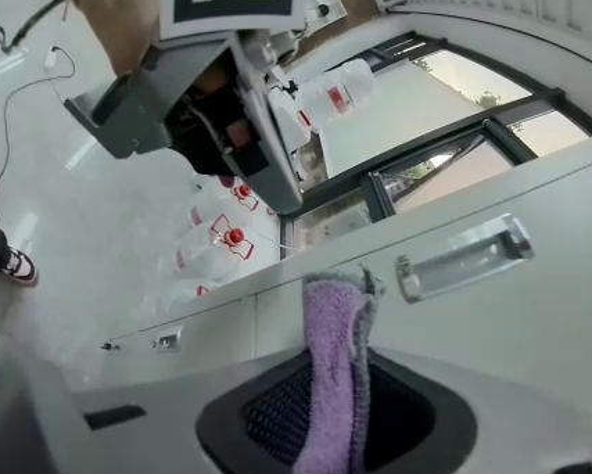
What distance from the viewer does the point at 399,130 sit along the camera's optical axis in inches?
51.76

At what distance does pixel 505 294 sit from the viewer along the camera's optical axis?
0.316ft

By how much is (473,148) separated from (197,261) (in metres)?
1.601

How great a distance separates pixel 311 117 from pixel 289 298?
3.950 feet

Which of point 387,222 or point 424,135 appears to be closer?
point 387,222

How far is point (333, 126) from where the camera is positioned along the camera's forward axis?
6.150 ft

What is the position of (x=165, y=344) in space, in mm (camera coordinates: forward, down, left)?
(337, 189, 243)

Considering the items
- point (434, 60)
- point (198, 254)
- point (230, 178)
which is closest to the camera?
point (230, 178)

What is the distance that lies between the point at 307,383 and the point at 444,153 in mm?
1402

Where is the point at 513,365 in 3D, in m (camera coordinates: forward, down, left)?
(0.074, 0.083, -0.133)

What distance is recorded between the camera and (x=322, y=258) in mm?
212

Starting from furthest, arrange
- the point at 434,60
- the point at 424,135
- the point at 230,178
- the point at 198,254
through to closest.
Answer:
the point at 434,60, the point at 424,135, the point at 198,254, the point at 230,178

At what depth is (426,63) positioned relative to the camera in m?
1.617

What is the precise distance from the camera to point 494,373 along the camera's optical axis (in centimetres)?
8.0

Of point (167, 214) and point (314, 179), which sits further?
point (314, 179)

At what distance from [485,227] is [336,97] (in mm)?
1175

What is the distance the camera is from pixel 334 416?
65mm

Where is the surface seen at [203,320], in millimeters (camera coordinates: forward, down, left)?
(290, 120, 139)

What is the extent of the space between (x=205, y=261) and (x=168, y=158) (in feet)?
3.087

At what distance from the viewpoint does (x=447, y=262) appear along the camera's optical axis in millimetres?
134

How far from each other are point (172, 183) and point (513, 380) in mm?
1623

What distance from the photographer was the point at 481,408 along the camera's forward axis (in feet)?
0.247

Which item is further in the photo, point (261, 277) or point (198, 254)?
point (198, 254)
